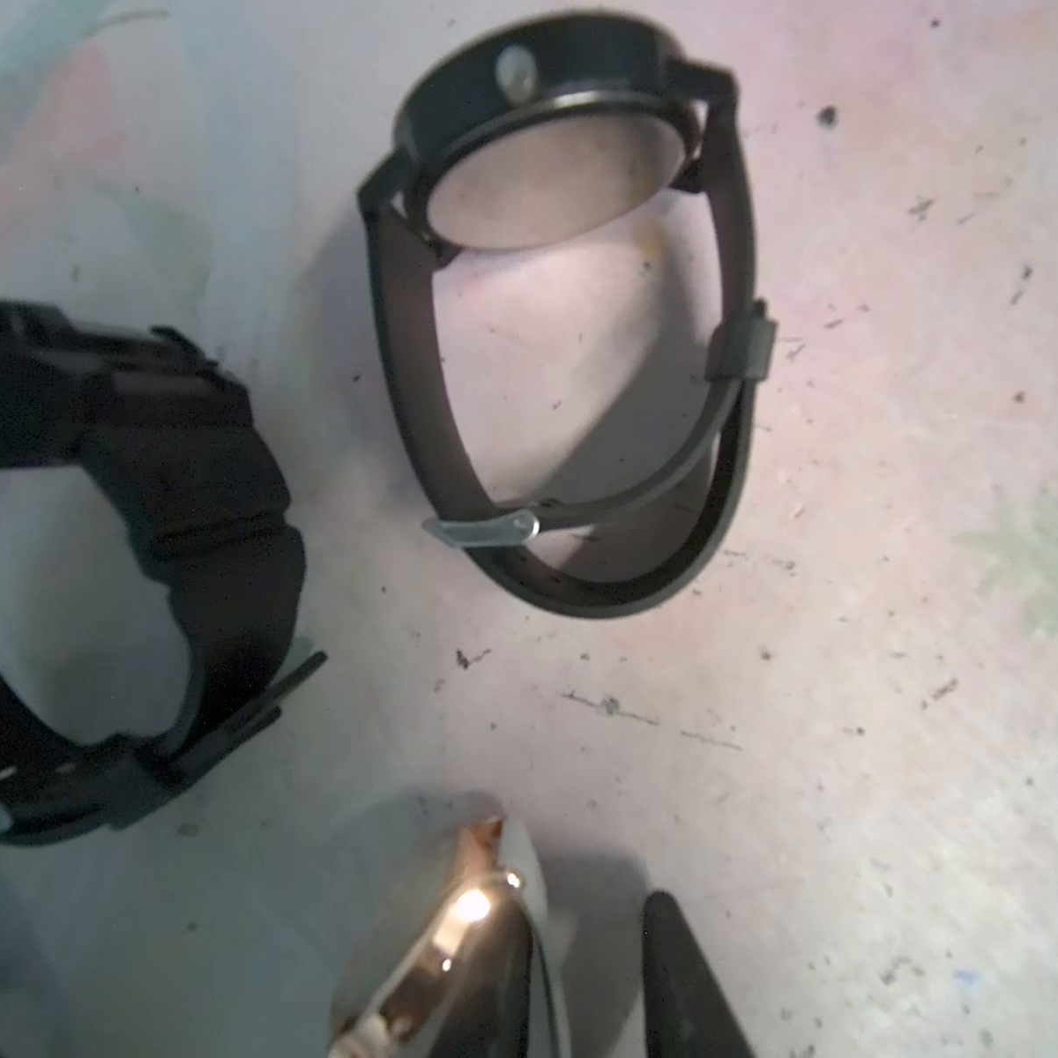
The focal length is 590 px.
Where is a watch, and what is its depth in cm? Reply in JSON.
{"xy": [543, 134], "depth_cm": 6.5}
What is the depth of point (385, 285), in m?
0.076
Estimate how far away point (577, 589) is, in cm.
9.0
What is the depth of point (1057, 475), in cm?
8.8
